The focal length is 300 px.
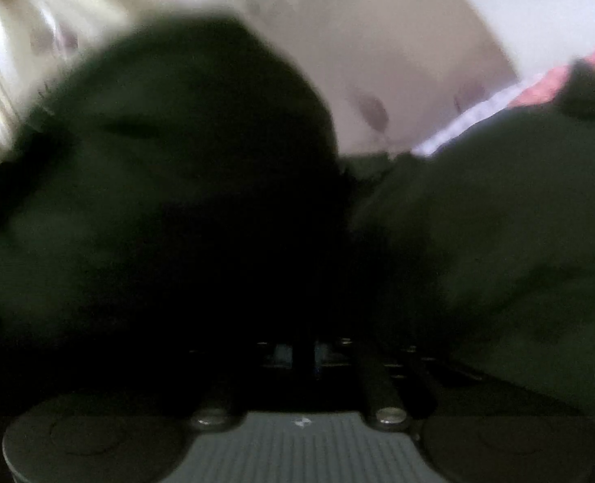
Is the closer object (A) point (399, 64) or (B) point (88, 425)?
(B) point (88, 425)

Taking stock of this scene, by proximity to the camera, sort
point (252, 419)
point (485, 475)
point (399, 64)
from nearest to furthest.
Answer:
point (485, 475)
point (252, 419)
point (399, 64)

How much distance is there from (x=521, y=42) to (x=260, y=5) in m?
0.34

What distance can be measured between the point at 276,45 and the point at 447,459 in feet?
1.33

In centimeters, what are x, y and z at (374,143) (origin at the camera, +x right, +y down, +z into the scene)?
(10.0, -13.1, 38.0)

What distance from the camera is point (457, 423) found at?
51 mm

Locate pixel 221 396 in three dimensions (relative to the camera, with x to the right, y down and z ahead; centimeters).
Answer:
(-1.9, 3.7, 6.5)

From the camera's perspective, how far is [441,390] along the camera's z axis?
0.06m

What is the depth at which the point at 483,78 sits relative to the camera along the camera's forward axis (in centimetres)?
30.4

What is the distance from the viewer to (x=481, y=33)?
0.27 metres

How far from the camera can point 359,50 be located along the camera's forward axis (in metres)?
0.32

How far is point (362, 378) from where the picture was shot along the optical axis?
0.238ft

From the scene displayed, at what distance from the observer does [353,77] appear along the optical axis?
342mm

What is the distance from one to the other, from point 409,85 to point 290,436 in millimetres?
400

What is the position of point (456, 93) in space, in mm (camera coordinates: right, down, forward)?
(204, -197, 325)

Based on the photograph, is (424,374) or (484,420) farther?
(424,374)

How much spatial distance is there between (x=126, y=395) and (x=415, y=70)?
0.42 metres

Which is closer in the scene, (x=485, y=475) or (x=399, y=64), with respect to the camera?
(x=485, y=475)

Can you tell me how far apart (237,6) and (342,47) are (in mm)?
145

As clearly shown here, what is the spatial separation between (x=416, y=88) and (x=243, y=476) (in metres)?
0.41

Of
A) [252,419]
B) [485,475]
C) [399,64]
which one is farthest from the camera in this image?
[399,64]

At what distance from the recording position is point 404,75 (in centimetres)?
33.1

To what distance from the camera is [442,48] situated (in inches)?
11.78
